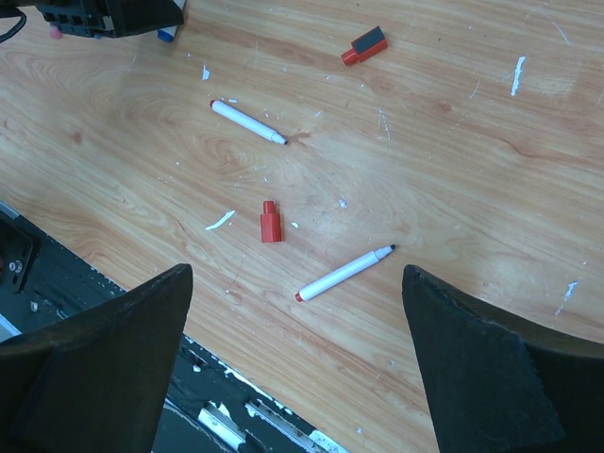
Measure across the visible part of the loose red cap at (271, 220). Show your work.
Physical size: about 3.3 cm
Opposite edges: (271, 201), (271, 242)
Apparent size = 242 - 201 = 41 px
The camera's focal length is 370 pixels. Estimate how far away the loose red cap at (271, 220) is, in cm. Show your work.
Depth = focal length * physical size / apparent size = 370 * 3.3 / 41 = 29.8 cm
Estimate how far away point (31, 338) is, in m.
0.078
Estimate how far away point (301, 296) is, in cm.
28.4
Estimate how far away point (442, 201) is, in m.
0.257
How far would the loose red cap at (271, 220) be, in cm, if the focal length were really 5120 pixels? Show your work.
Depth = focal length * physical size / apparent size = 5120 * 3.3 / 41 = 412.1 cm
